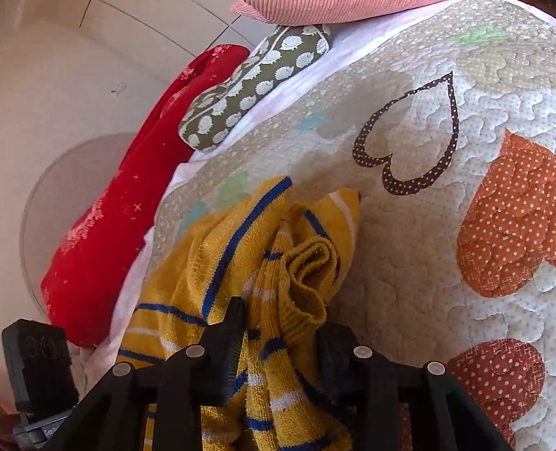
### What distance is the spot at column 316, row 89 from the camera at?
It's about 341 mm away.

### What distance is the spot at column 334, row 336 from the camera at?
It's about 89 mm away.

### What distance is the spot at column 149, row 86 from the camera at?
It's about 1797 mm away.

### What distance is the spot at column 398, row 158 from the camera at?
It's about 183 mm away.

